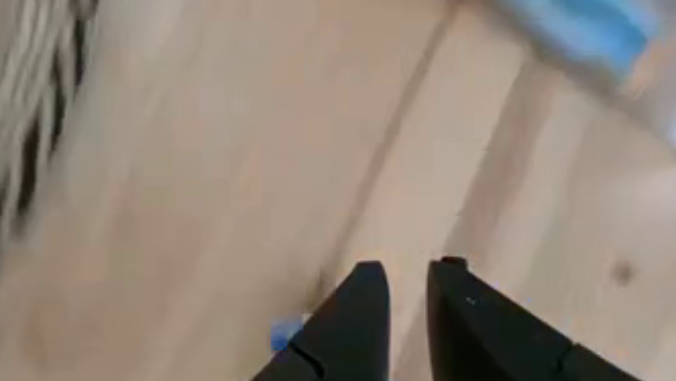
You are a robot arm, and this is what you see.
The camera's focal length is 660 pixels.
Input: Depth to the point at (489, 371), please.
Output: 73 millimeters.
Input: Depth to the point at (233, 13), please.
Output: 271 millimeters.
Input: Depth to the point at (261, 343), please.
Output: 282 millimeters.
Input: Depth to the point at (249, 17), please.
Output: 274 millimeters.
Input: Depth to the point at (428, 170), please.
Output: 314 millimeters.
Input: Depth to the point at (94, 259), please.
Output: 253 millimeters.
